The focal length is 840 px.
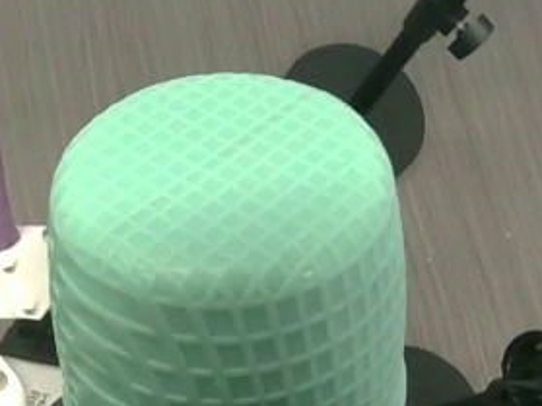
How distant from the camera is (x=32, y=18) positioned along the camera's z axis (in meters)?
0.59

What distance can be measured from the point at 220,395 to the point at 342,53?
56.7 centimetres

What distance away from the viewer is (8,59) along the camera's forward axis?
576 mm

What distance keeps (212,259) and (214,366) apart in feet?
0.04

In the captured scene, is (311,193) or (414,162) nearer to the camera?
(311,193)

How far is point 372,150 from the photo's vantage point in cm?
9.5

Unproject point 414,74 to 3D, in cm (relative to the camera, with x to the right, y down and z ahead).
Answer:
(11.1, -9.7, 66.7)

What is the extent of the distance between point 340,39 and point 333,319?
587 millimetres

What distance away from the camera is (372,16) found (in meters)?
0.68

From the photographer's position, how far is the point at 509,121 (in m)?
0.68

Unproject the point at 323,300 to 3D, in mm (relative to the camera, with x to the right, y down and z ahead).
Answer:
(5, 10, 88)

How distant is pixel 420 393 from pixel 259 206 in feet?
1.60

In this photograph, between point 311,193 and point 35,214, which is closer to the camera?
point 311,193

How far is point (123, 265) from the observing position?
8.3cm

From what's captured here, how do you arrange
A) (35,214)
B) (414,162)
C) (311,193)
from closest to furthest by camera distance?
1. (311,193)
2. (35,214)
3. (414,162)

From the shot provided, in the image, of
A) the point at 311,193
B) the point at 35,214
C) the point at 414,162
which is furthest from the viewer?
the point at 414,162

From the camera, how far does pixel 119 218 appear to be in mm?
84

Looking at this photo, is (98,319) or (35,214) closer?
(98,319)

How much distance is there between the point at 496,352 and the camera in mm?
595

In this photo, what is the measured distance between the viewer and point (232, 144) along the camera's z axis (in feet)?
0.30

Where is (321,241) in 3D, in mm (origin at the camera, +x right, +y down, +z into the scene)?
(5, 4, 86)

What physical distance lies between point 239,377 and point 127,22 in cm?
55.3
